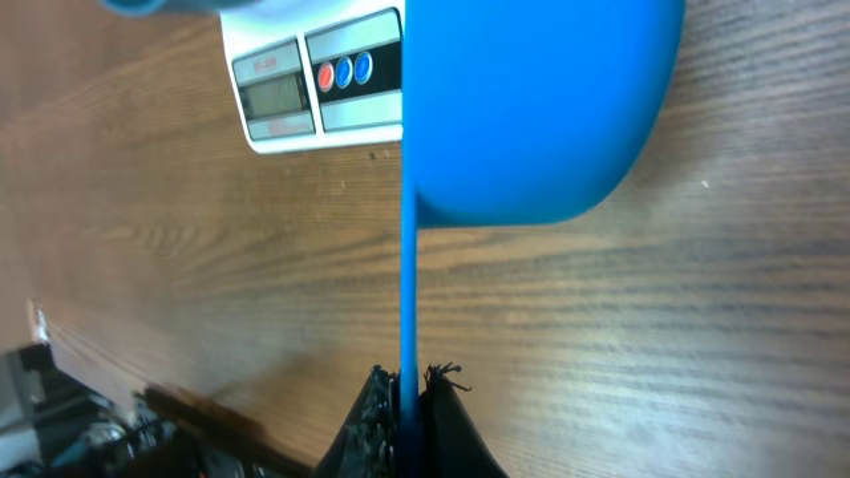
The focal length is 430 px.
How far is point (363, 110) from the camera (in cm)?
23.6
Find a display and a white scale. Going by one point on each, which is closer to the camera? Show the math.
Display: pixel (272, 98), depth ≈ 27.3 cm
White scale: pixel (311, 48), depth ≈ 24.3 cm
Comparison: 24.3 < 27.3
Closer to the camera: white scale
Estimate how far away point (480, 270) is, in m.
0.23
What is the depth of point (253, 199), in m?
0.33
